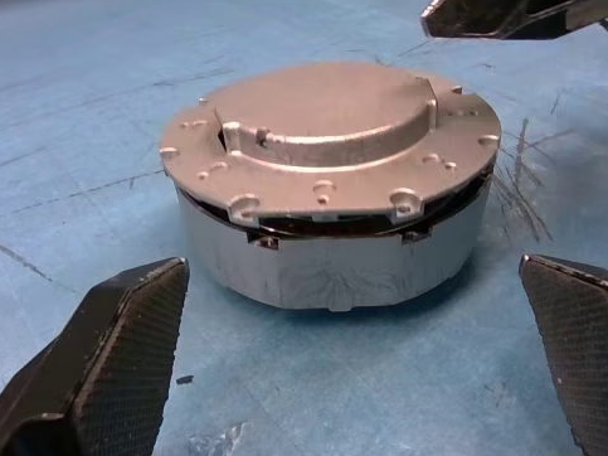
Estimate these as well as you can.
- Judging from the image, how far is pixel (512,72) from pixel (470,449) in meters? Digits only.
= 0.218
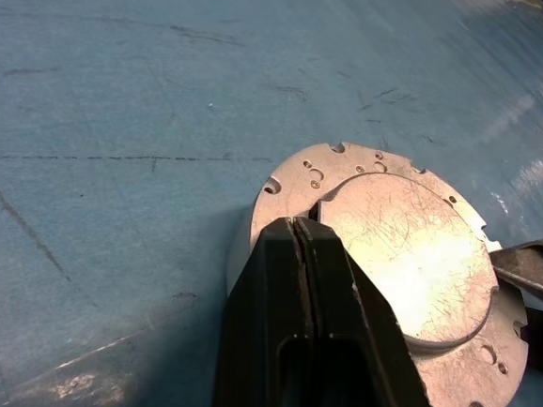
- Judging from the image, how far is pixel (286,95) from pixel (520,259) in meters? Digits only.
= 0.140
